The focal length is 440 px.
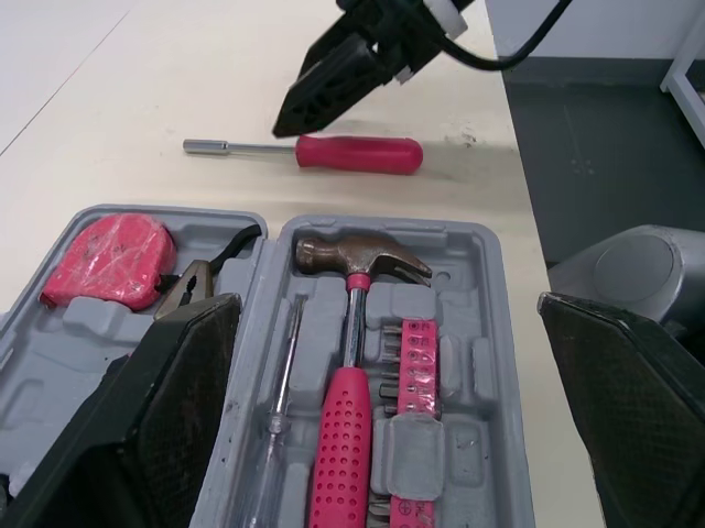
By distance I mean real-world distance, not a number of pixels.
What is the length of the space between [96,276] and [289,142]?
16.5 cm

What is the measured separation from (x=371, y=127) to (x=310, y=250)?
14.8cm

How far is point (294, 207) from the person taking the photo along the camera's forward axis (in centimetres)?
28.4

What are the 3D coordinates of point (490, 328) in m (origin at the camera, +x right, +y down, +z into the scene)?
(0.061, 0.029, 0.202)

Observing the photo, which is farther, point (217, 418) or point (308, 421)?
point (308, 421)

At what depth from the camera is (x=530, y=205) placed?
0.917ft

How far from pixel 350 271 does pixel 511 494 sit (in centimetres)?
12.1

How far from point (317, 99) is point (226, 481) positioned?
8.16 inches

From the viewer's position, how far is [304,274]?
0.788 feet

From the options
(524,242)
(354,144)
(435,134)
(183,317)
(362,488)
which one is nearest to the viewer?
(183,317)

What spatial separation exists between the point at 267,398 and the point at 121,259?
0.115 meters

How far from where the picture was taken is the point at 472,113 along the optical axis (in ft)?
1.129

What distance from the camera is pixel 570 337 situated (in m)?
0.090

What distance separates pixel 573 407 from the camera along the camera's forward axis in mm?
88

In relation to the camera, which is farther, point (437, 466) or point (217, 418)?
point (437, 466)

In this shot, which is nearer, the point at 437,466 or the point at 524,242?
the point at 437,466

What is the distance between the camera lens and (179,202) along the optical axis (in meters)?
0.290

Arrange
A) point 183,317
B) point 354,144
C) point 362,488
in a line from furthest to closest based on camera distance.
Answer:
point 354,144 > point 362,488 > point 183,317

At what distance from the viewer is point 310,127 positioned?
0.282 meters

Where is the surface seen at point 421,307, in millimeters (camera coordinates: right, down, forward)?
(30, 20, 210)

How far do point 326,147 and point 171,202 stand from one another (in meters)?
0.111

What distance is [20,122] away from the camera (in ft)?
1.169

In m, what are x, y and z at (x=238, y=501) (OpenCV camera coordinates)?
(-0.046, 0.089, 0.164)
